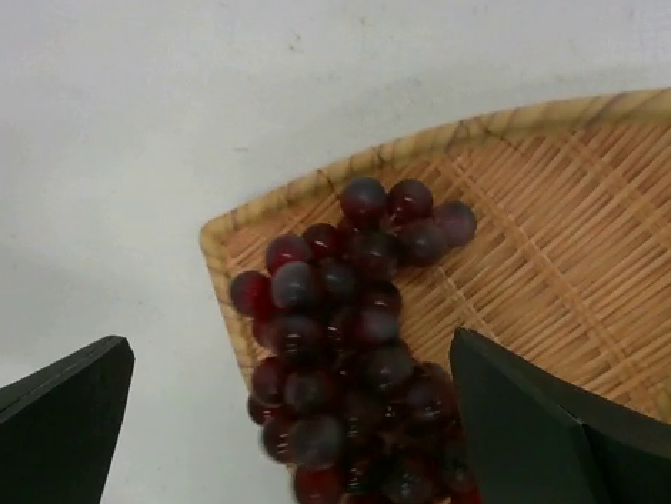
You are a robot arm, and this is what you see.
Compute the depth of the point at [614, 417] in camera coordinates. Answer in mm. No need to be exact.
87
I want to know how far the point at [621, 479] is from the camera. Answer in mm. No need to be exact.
67
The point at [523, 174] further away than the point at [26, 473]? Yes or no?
yes
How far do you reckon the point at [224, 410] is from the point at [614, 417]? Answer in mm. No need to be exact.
254
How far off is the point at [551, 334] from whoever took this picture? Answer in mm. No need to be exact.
232
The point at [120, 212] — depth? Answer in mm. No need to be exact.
364
